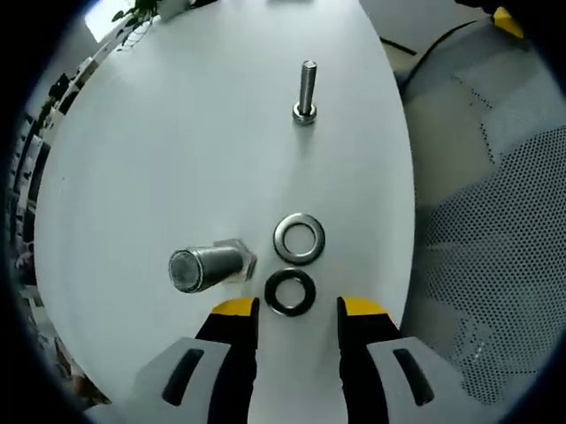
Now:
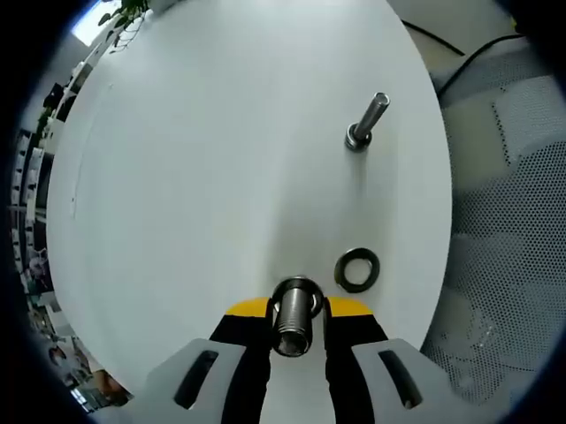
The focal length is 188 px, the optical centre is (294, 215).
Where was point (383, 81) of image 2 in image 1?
[341, 74]
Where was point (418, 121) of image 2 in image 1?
[374, 105]
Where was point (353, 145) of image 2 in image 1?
[301, 120]
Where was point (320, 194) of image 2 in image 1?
[265, 163]
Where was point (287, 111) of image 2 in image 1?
[247, 98]
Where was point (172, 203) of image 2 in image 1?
[141, 175]
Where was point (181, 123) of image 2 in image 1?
[162, 110]
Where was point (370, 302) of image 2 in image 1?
[318, 281]
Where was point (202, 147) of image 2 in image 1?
[174, 128]
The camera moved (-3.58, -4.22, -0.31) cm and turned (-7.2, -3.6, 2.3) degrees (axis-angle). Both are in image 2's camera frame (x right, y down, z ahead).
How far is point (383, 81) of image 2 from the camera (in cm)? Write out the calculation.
Match in image 1: (341, 74)
Lens distortion: too large to triangulate
Depth by eye ≈ 14.0 cm
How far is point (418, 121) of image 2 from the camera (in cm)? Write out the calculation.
Match in image 1: (374, 105)
Lens distortion: too large to triangulate
Depth by eye ≈ 13.7 cm
